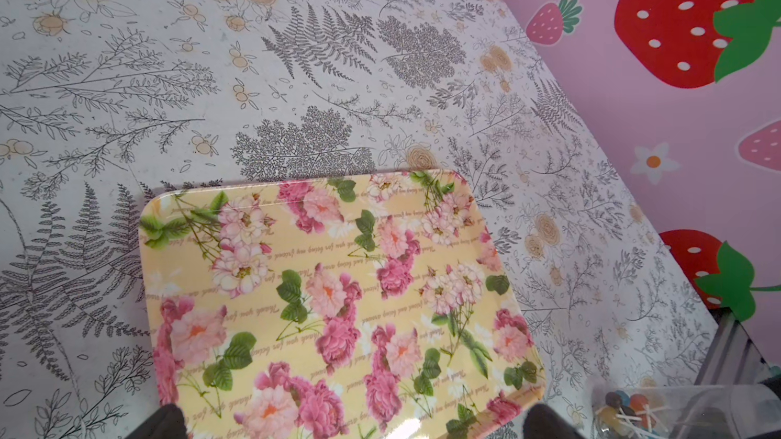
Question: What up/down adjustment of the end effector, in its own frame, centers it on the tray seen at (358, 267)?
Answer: down: 72 millimeters

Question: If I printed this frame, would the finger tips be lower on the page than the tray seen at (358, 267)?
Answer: yes

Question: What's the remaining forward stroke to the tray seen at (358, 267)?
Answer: 171 millimeters

